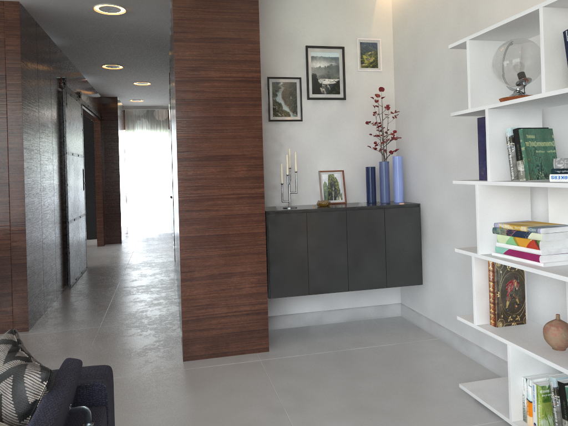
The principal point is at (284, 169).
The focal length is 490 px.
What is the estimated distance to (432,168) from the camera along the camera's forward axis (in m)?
3.37

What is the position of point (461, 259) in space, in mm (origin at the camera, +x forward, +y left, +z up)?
(3076, -1113, -565)

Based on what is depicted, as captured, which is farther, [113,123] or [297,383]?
[113,123]

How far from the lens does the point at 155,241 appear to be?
863cm

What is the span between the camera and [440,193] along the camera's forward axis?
3.29 m

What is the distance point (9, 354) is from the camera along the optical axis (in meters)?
1.45

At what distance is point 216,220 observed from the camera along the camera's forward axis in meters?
3.14

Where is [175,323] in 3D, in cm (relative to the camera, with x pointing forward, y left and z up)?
(387, 86, -122)

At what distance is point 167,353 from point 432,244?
76.2 inches

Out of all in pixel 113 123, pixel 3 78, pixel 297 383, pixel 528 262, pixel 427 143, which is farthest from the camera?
pixel 113 123

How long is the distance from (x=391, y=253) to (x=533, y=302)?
111 cm

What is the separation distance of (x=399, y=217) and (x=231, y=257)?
1.22m

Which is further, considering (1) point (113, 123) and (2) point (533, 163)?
(1) point (113, 123)

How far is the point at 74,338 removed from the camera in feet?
11.7

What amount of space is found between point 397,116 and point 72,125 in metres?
3.71

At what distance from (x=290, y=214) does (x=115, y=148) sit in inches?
237

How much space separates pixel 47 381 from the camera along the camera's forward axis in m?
1.30

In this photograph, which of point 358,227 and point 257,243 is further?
point 358,227

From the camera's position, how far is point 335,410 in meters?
2.40

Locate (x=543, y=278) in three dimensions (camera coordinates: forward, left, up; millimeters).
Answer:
(2403, -1272, -534)

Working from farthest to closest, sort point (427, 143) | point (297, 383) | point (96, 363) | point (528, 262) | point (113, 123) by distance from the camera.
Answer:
1. point (113, 123)
2. point (427, 143)
3. point (96, 363)
4. point (297, 383)
5. point (528, 262)

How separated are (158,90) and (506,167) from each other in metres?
6.57

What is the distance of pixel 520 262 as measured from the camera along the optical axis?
2.17 meters
